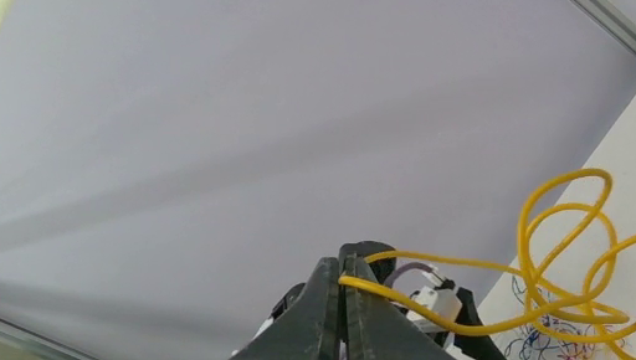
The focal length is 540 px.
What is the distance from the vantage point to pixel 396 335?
8.6 cm

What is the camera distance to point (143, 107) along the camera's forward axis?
88.9 centimetres

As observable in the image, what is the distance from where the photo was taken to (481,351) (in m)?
0.619

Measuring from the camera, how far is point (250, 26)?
87.1 cm

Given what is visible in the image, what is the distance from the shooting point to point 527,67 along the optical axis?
932mm

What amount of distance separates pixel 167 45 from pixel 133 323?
49.7 centimetres

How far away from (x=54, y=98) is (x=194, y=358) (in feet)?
1.699

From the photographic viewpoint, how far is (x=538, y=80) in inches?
36.99

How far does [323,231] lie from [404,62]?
1.080 ft

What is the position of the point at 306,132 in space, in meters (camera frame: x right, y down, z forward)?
(-0.019, -0.081, 0.925)

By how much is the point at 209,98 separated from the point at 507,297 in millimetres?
617

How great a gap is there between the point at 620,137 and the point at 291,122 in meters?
0.566

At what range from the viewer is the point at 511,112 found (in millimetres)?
950

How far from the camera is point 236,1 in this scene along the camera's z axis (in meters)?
0.859

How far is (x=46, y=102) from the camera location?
0.874 meters

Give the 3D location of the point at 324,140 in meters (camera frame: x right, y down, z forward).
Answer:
(0.013, -0.067, 0.931)

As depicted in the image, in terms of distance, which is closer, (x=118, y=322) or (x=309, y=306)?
(x=309, y=306)

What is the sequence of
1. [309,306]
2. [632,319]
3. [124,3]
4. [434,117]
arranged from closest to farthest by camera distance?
[309,306] < [632,319] < [124,3] < [434,117]

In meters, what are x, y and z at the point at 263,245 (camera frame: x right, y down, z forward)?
(-0.096, 0.118, 0.970)

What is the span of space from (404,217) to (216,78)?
16.15 inches

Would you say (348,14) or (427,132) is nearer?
(348,14)

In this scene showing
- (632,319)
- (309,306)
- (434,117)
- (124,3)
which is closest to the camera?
(309,306)

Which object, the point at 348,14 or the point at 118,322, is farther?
the point at 118,322
